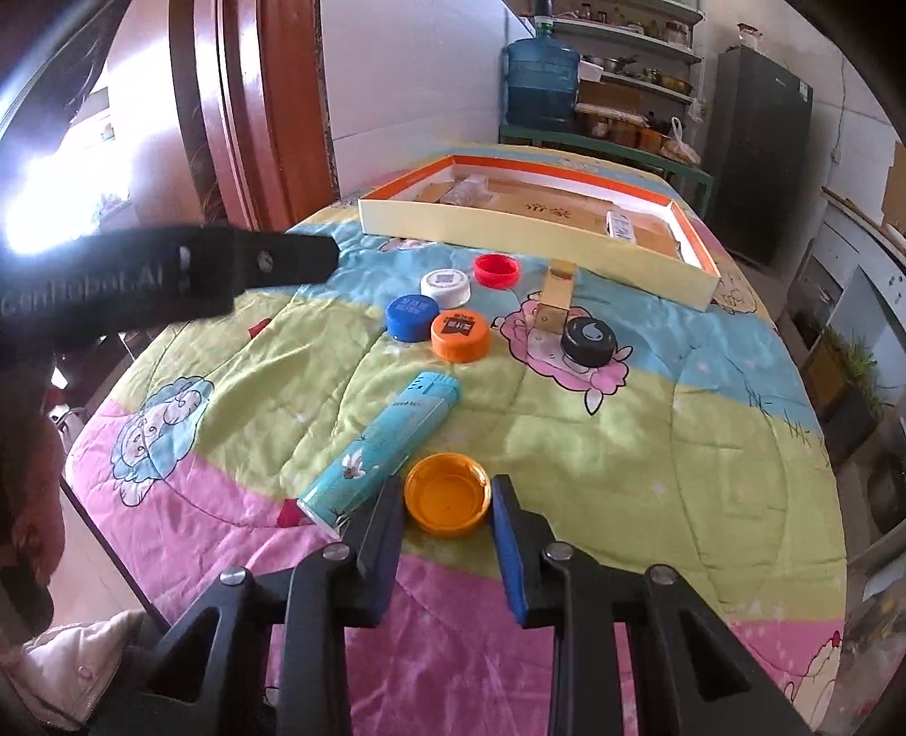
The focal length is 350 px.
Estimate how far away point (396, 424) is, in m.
0.135
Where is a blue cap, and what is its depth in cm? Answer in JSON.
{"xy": [413, 316], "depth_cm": 18.1}
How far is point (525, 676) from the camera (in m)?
0.083
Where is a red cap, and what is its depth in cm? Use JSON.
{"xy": [497, 269], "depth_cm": 22.8}
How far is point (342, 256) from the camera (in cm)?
24.3
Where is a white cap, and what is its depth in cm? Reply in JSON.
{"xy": [446, 285], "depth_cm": 19.8}
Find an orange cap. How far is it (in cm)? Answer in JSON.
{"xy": [459, 334], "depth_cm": 16.8}
